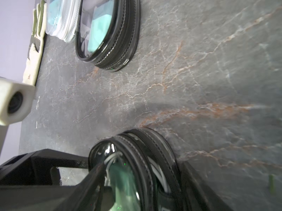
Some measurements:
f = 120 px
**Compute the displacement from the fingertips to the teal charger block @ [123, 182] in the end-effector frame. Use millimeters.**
left 15 millimeters, down 6 millimeters, back 6 millimeters

